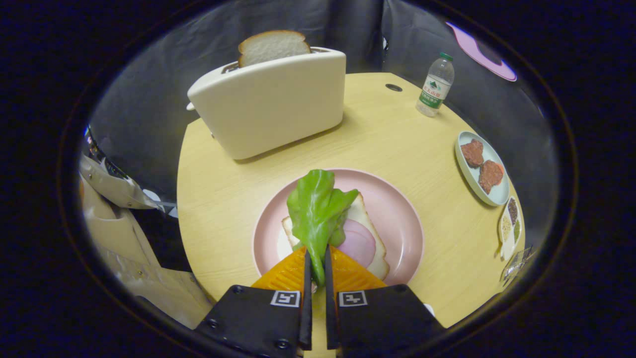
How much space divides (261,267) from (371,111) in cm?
38.7

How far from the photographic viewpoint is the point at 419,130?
295 millimetres

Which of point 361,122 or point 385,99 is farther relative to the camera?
point 385,99

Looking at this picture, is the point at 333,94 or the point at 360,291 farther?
the point at 333,94

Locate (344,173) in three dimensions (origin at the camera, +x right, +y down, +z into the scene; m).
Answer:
(0.028, -0.017, 0.200)

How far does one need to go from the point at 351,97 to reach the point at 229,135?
0.312 m

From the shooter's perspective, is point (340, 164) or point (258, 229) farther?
point (340, 164)

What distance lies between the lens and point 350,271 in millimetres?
95

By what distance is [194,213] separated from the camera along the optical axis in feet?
0.698

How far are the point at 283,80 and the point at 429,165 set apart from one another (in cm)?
27.7

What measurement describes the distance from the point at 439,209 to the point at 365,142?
18.4 centimetres

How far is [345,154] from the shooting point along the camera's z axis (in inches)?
10.29

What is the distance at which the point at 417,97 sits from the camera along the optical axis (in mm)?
371

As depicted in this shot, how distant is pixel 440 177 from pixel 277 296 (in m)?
0.305

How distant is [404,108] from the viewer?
0.336 metres

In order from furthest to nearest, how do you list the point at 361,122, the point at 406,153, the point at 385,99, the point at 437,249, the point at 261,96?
1. the point at 385,99
2. the point at 361,122
3. the point at 406,153
4. the point at 437,249
5. the point at 261,96

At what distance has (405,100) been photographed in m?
0.356

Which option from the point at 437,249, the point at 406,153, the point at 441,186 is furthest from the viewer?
the point at 406,153

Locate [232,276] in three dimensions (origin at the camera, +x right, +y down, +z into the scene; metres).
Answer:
(-0.125, 0.145, 0.167)

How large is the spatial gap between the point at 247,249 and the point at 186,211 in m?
0.153

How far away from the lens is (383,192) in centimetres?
19.7

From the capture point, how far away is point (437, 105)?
0.895 feet

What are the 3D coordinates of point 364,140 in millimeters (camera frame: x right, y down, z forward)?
(76, -91, 275)
